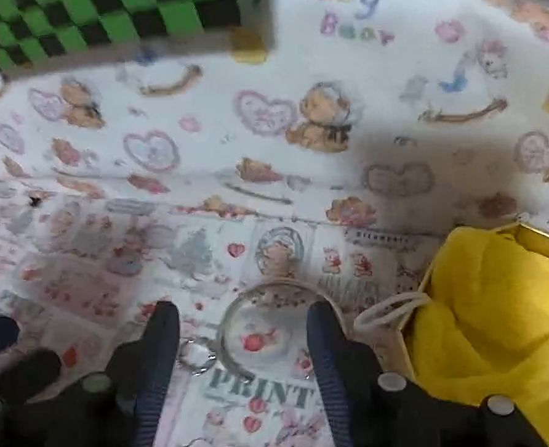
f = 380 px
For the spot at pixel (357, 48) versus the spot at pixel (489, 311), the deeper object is the spot at pixel (489, 311).
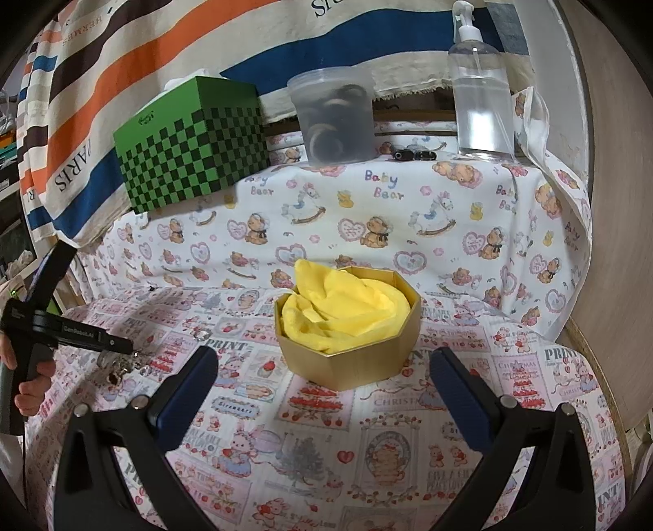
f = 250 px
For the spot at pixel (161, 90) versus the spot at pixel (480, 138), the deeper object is the spot at pixel (161, 90).
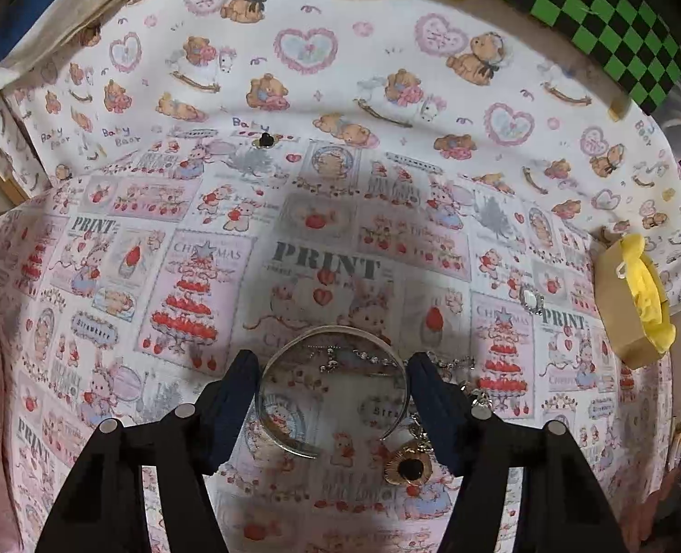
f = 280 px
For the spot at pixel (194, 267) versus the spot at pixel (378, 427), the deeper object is the spot at pixel (194, 267).
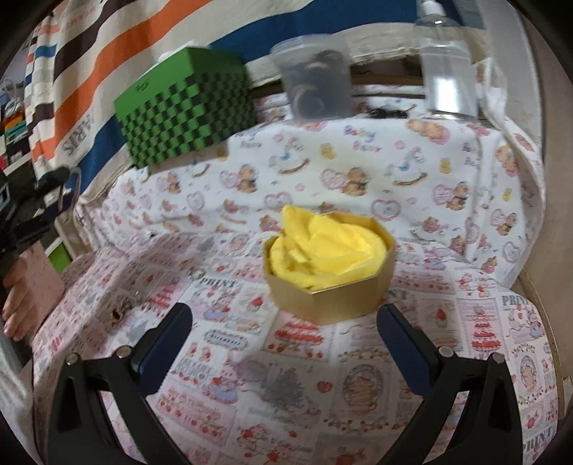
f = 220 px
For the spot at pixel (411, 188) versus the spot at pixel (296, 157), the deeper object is the spot at pixel (296, 157).
